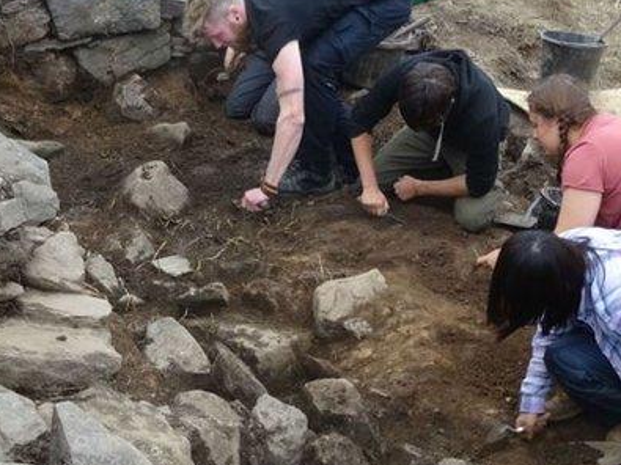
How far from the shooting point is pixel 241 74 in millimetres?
7115

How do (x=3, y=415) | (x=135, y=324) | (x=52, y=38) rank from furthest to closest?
(x=52, y=38)
(x=135, y=324)
(x=3, y=415)

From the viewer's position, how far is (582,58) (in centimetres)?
703

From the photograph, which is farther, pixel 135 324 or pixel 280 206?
pixel 280 206

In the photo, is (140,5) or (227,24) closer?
(227,24)

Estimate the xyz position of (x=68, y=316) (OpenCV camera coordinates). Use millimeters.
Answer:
(-899, 313, 4423)

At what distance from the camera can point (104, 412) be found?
12.5ft

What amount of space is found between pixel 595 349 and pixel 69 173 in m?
3.41

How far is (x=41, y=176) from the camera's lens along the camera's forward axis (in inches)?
218

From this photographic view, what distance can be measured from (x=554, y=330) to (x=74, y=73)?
14.0 feet

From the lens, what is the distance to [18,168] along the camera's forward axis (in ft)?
18.2

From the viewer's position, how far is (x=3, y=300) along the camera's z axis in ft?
14.5

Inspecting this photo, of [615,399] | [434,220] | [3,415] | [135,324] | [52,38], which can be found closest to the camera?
[3,415]

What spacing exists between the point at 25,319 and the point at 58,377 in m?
0.50

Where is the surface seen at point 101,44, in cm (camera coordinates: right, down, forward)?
(-127, -114, 722)

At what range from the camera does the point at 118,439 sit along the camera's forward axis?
3320mm

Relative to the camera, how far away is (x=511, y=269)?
3603mm

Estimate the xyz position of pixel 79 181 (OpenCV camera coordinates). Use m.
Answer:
(-1.23, -0.27, 6.35)

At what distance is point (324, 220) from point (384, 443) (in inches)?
71.5

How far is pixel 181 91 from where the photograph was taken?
7396mm

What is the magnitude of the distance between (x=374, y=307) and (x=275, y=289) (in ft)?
1.68

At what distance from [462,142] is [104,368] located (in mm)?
2273
